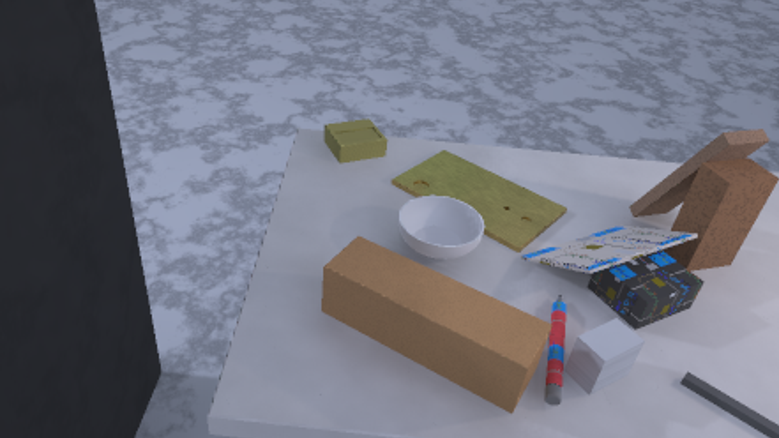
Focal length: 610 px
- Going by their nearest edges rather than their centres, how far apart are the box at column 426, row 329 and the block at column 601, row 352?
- Roughly 2.8 centimetres.
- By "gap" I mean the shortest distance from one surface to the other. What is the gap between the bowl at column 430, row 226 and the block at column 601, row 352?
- Roughly 16.4 centimetres.
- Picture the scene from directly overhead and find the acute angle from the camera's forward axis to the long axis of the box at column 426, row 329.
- Roughly 64 degrees.
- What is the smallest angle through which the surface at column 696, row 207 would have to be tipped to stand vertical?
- Roughly 0 degrees.
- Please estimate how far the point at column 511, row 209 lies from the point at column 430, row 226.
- Roughly 11.8 centimetres.
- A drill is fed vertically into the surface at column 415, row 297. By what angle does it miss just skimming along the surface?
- Roughly 90 degrees.
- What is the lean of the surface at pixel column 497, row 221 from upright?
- Roughly 90 degrees.
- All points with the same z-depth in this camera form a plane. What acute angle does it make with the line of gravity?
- Roughly 36 degrees.
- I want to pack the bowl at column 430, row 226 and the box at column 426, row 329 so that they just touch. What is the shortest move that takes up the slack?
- Roughly 6.5 centimetres.
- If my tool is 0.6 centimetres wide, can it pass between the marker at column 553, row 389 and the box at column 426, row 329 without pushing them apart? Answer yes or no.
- Yes.
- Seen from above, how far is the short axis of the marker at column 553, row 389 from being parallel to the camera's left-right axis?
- Roughly 11 degrees.
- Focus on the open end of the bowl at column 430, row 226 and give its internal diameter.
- Roughly 9.7 centimetres.
